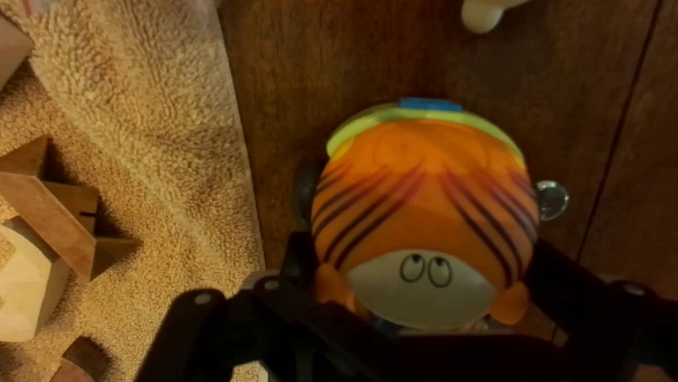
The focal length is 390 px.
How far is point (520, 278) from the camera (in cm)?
12.5
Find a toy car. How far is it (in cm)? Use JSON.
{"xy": [424, 201], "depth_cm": 11.8}
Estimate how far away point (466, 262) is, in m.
0.115
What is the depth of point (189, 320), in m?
0.099
